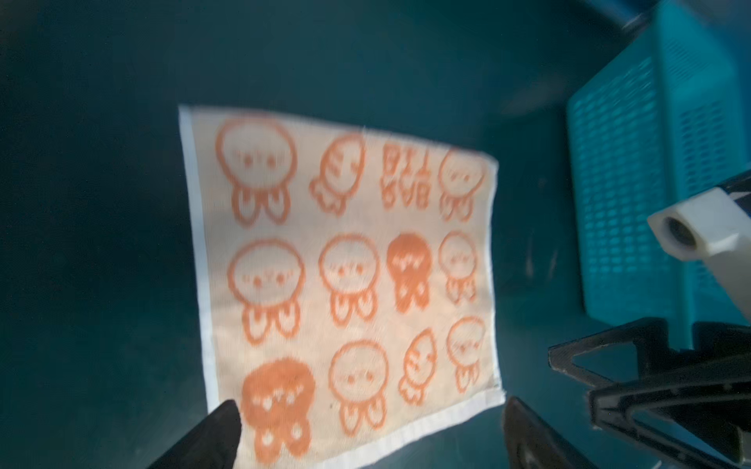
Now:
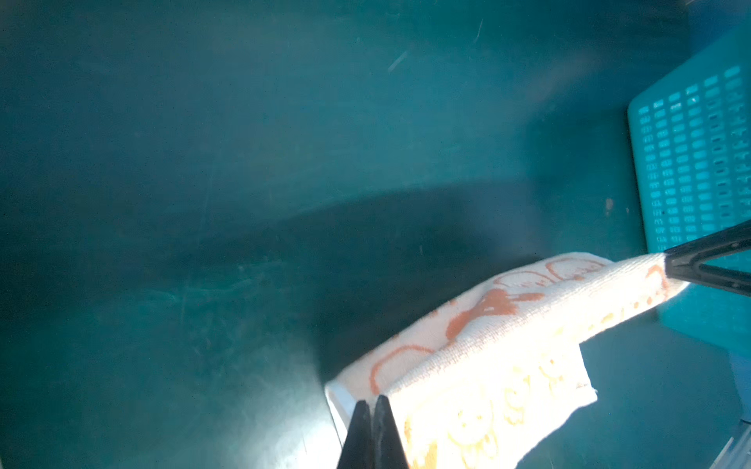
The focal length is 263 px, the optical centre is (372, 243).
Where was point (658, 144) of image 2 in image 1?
[589, 134]
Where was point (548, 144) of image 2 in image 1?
[482, 102]
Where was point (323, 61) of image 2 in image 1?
out of view
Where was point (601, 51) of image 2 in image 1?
[545, 46]
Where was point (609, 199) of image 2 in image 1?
[542, 178]
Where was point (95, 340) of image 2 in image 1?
out of view
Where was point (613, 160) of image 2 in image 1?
[549, 143]
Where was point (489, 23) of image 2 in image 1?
out of view
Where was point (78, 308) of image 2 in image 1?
out of view
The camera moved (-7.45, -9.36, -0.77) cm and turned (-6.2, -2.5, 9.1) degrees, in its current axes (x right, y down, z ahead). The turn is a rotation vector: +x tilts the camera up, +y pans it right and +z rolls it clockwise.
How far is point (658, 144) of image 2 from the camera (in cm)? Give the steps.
Match in image 1: (589, 134)
Lens distortion: small
With the camera's turn undone = (589, 134) rotated by (6.2, 2.5, -9.1) degrees = (599, 56)
Disparity in y = 56 - 144 = -88 px
Pixels from centre = 56 - 243 = -187 px
Depth = (focal length × move down - pixels from centre × move ahead) / disparity = (263 × (-9.36) - (-187) × (-0.77)) / (-88) = (-2461.68 - 143.99) / (-88) = -2605.67 / (-88) = 29.6 cm
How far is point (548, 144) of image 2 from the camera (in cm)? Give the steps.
Match in image 1: (482, 102)
Lens distortion: small, but non-square pixels can throw off triangulation
Estimated depth ≈ 26.6 cm
